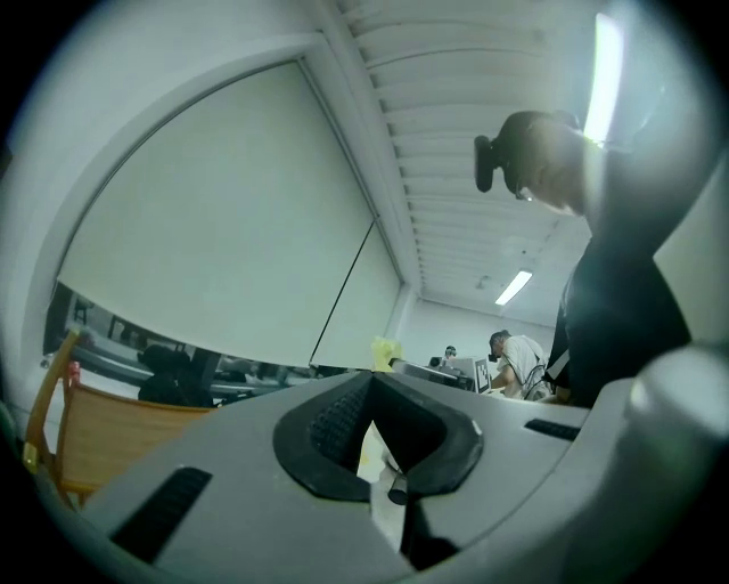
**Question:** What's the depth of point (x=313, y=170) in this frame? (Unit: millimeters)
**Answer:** Approximately 1087 millimeters.

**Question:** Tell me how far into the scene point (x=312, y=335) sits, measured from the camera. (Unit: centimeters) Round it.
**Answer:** Approximately 143 centimeters.

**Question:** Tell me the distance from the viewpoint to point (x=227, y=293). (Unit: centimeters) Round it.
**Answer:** Approximately 77 centimeters.

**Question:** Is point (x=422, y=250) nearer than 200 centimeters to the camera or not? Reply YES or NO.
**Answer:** NO.

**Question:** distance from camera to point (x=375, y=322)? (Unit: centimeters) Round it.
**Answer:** Approximately 259 centimeters.

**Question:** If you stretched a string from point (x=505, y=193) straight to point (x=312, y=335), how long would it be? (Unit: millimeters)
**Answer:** Approximately 2351 millimeters.

